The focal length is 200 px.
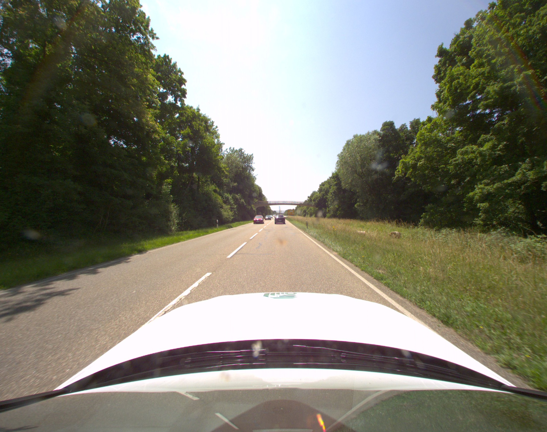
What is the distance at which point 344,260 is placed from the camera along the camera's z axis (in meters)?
6.74

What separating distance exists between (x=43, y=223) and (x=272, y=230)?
1543cm

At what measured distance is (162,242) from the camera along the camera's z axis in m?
10.6

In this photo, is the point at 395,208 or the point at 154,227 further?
the point at 395,208

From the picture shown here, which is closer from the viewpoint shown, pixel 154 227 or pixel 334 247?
pixel 334 247

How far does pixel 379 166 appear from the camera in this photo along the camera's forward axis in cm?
2877

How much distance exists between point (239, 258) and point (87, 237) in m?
10.1

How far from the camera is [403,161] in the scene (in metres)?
17.3

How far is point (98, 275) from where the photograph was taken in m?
5.31

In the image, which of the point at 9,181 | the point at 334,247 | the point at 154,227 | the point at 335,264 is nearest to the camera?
the point at 335,264

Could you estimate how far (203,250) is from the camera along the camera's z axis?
354 inches

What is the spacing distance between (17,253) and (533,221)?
30895 millimetres

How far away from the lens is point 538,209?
641 inches

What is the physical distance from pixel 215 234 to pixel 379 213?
989 inches

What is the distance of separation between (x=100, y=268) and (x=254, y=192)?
65234mm

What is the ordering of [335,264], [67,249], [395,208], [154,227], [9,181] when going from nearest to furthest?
[335,264], [67,249], [9,181], [154,227], [395,208]

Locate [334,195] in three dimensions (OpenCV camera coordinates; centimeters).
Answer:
(1275, -435, 4570)

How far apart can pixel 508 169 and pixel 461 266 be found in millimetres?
10014

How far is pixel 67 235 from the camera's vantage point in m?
10.6

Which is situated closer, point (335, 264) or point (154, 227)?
point (335, 264)

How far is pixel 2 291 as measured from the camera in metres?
4.17

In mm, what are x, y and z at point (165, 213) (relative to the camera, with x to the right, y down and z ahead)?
(-10886, -156, 19913)

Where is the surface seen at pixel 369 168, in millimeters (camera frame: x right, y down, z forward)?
(14426, -7221, 32122)
